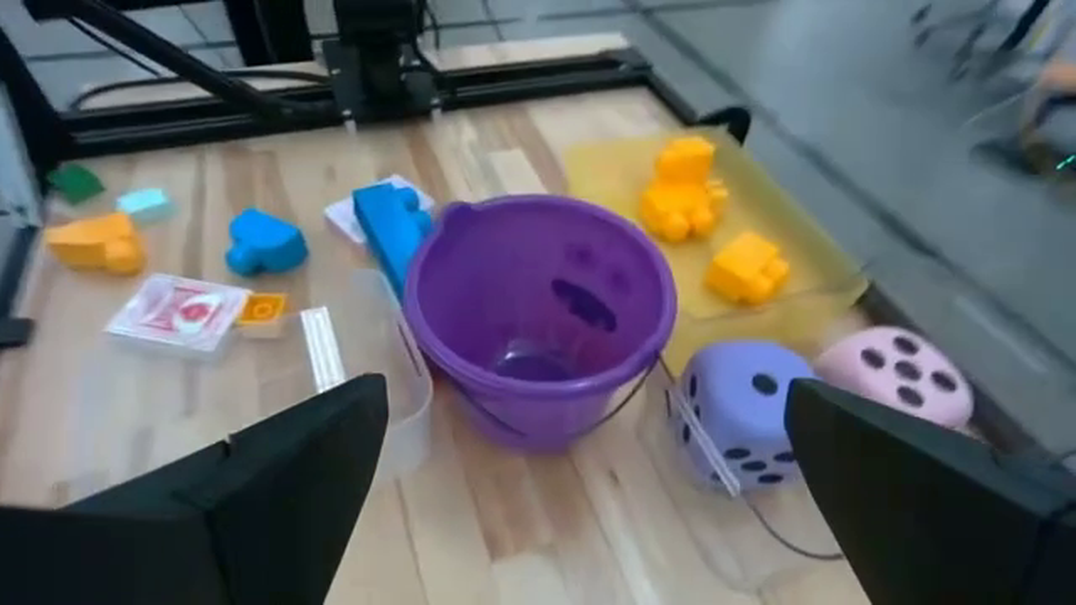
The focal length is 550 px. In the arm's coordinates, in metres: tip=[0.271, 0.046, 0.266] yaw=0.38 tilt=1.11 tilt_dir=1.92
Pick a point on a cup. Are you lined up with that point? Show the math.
Cup: pixel (538, 320)
Spot straight below the gripper: below the image
Gap right in the image ≈ 0.003 m
Gap up in the image ≈ 0.239 m
Image right, in the arm's axes = (cos(yaw), sin(yaw)) = (cos(0.38), sin(0.38)) = (0.929, 0.371)
Image up, in the arm's axes = (-sin(yaw), cos(yaw)) = (-0.371, 0.929)
Move = gap right * image right + gap up * image up = 0.003 * (0.929, 0.371) + 0.239 * (-0.371, 0.929) = (-0.086, 0.223) m
Target = tip + move = (0.271, 0.046) + (-0.086, 0.223) = (0.185, 0.269) m
Length of the move = sqrt((-0.086)^2 + 0.223^2) = 0.239 m
Lined up (within 0.02 m)? 0.239 >= 0.02, so no
